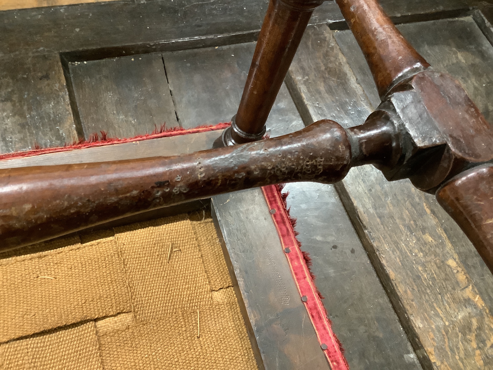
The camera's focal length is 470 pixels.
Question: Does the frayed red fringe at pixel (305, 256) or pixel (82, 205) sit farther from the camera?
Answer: The frayed red fringe at pixel (305, 256)

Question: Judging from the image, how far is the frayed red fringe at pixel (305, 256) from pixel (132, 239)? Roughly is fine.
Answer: Roughly 14 cm

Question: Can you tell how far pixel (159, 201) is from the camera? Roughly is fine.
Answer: Roughly 21 cm

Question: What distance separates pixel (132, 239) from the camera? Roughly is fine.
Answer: Roughly 37 cm

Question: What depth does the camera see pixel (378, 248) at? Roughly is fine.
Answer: Roughly 39 cm

